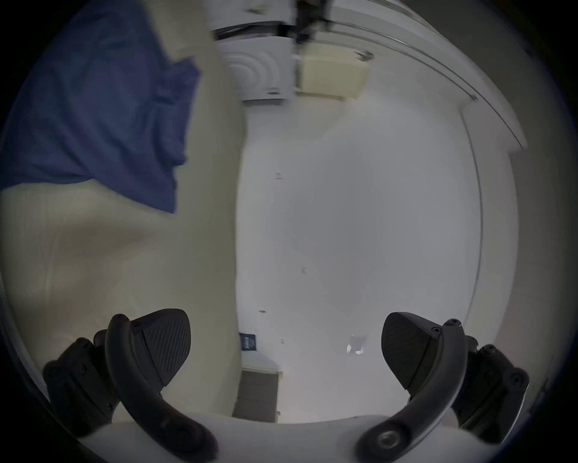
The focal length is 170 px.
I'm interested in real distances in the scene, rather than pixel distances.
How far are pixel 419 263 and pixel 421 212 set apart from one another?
438 mm

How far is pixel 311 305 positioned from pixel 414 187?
1.29 metres

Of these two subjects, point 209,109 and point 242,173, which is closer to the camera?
point 209,109

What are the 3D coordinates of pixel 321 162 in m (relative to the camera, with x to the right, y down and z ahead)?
(0.234, -0.504, 1.148)

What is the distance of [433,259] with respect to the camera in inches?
46.89

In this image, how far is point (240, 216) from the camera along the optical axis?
1.13m

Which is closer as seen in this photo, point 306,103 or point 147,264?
point 147,264

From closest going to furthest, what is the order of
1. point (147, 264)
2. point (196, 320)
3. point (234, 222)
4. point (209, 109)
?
1. point (147, 264)
2. point (209, 109)
3. point (196, 320)
4. point (234, 222)

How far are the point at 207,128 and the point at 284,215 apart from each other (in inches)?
29.79

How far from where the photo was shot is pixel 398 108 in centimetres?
115.6

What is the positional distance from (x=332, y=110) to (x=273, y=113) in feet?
1.59

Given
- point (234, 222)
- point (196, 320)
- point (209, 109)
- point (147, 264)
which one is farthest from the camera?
point (234, 222)

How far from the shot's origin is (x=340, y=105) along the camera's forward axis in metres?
1.14

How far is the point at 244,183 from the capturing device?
1129 mm

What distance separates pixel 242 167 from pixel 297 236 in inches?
24.13

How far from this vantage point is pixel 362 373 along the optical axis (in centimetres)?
116.6

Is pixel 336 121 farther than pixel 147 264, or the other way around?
pixel 336 121

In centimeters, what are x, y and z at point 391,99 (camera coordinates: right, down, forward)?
(101.5, -131.8, 115.4)

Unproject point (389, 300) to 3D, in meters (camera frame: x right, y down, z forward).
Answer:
(0.824, 0.564, 1.185)

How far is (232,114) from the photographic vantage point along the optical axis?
0.66 m

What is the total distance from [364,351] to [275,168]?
1.69m

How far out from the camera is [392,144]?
1.16 meters

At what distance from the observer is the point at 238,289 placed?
1148 mm
